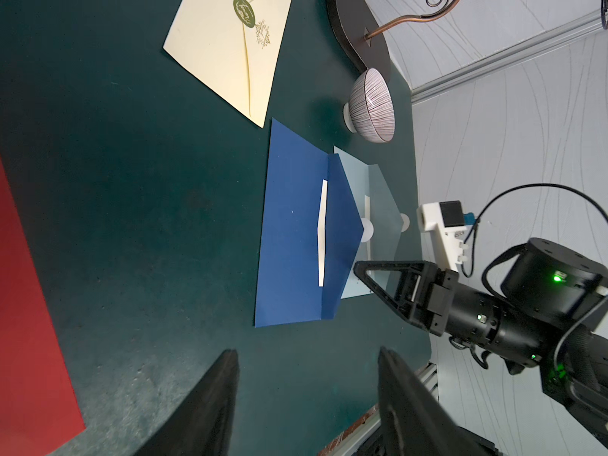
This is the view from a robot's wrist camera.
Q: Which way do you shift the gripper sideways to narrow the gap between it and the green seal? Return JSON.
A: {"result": "left"}
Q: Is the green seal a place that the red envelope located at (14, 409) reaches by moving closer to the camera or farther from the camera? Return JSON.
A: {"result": "farther"}
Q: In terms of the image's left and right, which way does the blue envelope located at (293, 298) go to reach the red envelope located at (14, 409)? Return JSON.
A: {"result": "left"}
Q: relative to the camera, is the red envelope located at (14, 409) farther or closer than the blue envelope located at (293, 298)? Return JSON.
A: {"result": "closer"}
